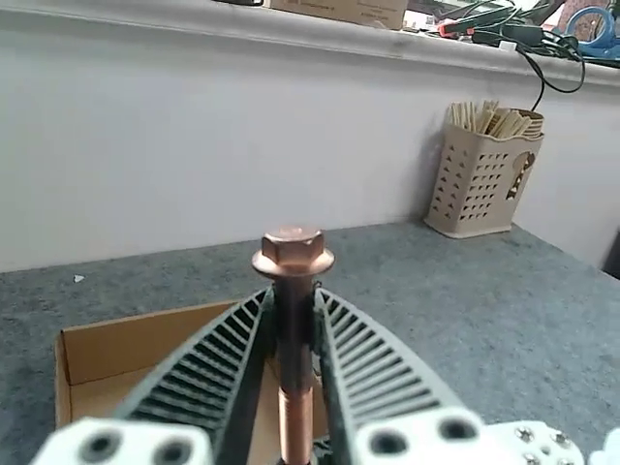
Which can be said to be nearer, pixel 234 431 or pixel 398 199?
pixel 234 431

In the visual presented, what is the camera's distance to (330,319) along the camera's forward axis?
11.3cm

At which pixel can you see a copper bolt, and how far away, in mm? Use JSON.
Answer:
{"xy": [293, 260], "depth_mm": 118}

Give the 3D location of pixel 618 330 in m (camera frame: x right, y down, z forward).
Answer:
(0.355, 0.113, 0.503)

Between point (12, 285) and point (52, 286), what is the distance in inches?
1.46

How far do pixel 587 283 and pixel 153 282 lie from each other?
0.564m

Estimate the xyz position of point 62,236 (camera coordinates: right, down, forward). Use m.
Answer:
(-0.257, 0.004, 0.456)

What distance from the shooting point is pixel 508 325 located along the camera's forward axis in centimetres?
48.1

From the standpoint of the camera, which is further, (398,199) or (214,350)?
(398,199)

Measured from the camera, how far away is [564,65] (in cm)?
69.3

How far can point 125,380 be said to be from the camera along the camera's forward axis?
1.120 ft

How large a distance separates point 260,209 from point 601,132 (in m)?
0.701

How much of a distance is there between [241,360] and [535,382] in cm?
39.5

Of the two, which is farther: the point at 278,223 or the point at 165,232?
the point at 278,223

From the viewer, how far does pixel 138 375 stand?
349 millimetres

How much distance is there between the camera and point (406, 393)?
0.283 ft

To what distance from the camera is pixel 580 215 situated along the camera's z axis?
3.092 feet

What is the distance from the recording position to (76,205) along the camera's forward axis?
17.70 inches
